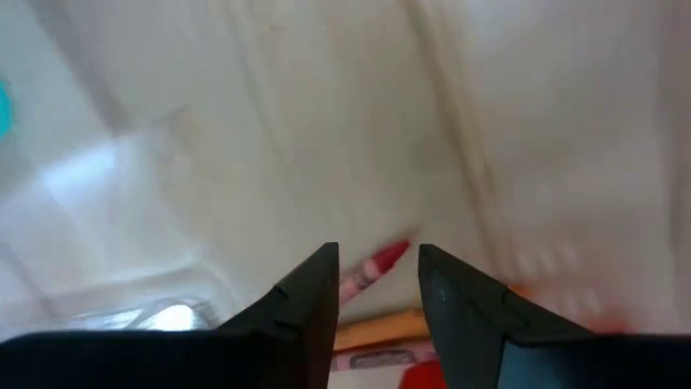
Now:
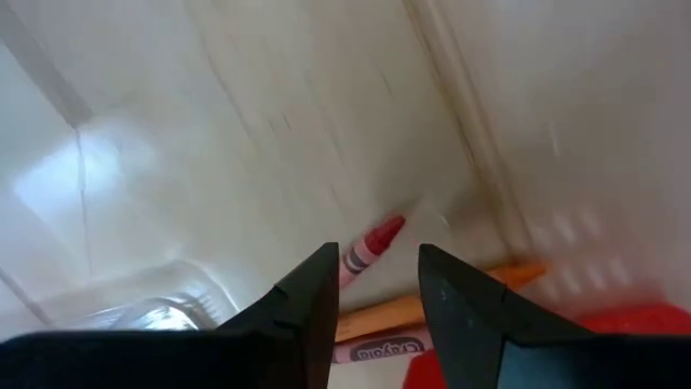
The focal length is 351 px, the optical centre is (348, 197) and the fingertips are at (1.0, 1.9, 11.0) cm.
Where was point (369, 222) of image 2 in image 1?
[375, 244]
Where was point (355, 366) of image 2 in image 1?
[353, 375]
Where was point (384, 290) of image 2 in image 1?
[384, 305]
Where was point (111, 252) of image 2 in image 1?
[131, 252]
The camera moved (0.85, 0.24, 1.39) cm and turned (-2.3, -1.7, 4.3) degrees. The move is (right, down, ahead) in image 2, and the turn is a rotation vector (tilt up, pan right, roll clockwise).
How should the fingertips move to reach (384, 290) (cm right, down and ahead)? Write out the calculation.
Same point in image 1: (384, 305)
Lens distortion: small
Without the rotation = (384, 305) rotated by (2.3, 1.7, -4.3) degrees = (402, 287)
Disparity in x = 402 − 384 = 18 px
Pixels from centre = 402 − 348 = 54 px
Depth = (focal length × move right − pixels from centre × move ahead) / disparity = (351 × 0.85 − 54 × 1.39) / 18 = (298.35 − 75.06) / 18 = 223.29 / 18 = 12.4 cm
Right of the camera = (x − centre x) × depth / focal length = (384 − 348) × 12.4 / 351 = 1.3 cm
Down from the camera = (y − centre y) × depth / focal length = (290 − 197) × 12.4 / 351 = 3.3 cm
From the fingertips = (right, down, depth) − fingertips = (1.3, 3.3, 12.4) − (1.0, 1.9, 11.0) = (0.3, 1.4, 1.4) cm
Would closing now pinch that exact spot? maybe
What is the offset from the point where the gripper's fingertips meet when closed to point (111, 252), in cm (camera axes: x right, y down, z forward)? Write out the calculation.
Same point in image 1: (131, 252)
Lens distortion: small
Without the rotation = (131, 252) rotated by (2.3, 1.7, -4.3) degrees = (150, 252)
Disparity in x = 150 − 111 = 39 px
Pixels from centre = 150 − 348 = -198 px
Depth = (focal length × move right − pixels from centre × move ahead) / disparity = (351 × 0.85 − (-198) × 1.39) / 39 = (298.35 − (-275.22)) / 39 = 573.57 / 39 = 14.7 cm
Right of the camera = (x − centre x) × depth / focal length = (111 − 348) × 14.7 / 351 = -9.9 cm
Down from the camera = (y − centre y) × depth / focal length = (252 − 197) × 14.7 / 351 = 2.3 cm
From the fingertips = (right, down, depth) − fingertips = (-9.9, 2.3, 14.7) − (1.0, 1.9, 11.0) = (-10.9, 0.4, 3.7) cm
Would closing now pinch that exact spot? no
